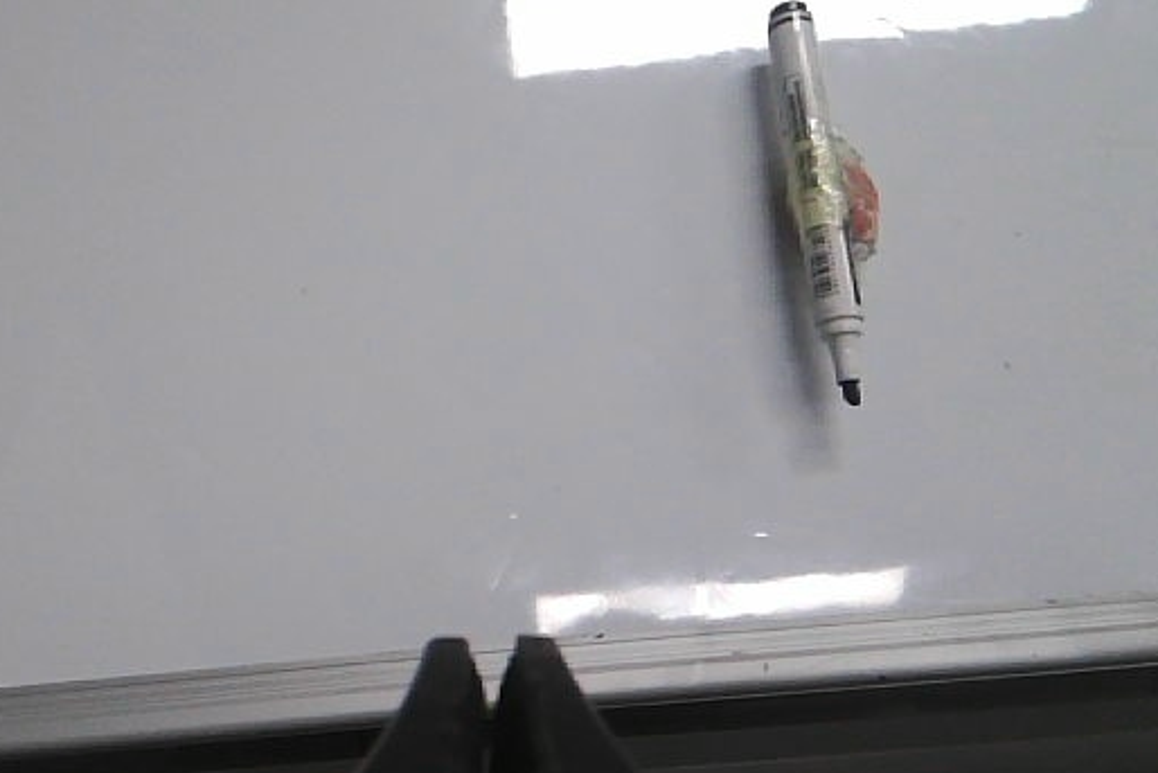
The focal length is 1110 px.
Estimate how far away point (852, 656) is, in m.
0.33
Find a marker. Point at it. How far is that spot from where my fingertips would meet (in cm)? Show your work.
Where the fingertips would meet: pixel (486, 717), depth ≈ 11.6 cm
Marker: pixel (807, 131), depth ≈ 35.2 cm
Forward = object depth - fingertip depth = 35.2 - 11.6 = 23.6 cm
Right of the fingertips ≈ 10.1 cm
Down from the fingertips ≈ -11.8 cm
Total distance = √(forward² + right² + down²) = √(23.6² + 10.1² + (-11.8)²) = 28.3 cm
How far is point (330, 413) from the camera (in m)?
0.35
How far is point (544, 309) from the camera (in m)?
0.36
